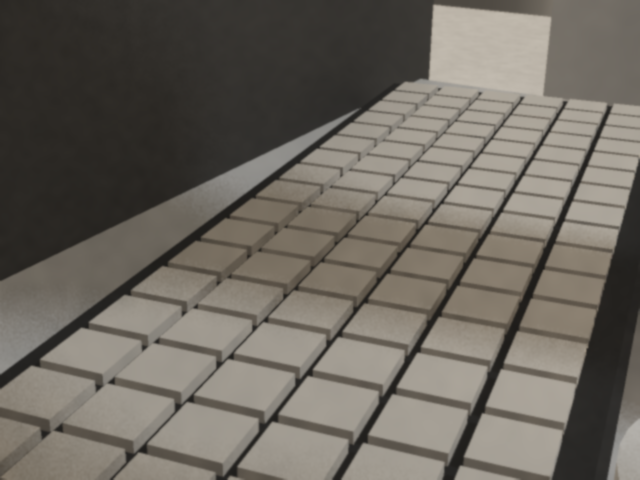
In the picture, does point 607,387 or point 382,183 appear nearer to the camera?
point 607,387

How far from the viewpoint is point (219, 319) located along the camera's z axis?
233 millimetres

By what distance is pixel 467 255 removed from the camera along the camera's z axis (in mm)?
276

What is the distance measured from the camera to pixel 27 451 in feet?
0.616

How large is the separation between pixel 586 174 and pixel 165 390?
190mm

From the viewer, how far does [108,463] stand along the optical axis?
180mm

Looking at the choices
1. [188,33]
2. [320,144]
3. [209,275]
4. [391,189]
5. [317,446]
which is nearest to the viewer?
[317,446]

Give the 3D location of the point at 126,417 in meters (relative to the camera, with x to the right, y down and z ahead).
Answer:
(-0.038, 0.035, 0.194)

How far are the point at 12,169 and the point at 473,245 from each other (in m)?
0.136

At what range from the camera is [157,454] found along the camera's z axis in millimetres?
186

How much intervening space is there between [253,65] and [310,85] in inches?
1.92

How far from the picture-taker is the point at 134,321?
0.232 metres

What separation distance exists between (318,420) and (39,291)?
4.86 inches

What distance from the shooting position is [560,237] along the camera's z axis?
0.933ft

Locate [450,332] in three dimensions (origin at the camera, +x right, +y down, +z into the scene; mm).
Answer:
(31, 22, 229)

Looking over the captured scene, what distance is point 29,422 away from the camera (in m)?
0.195

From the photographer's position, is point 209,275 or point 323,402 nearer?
point 323,402
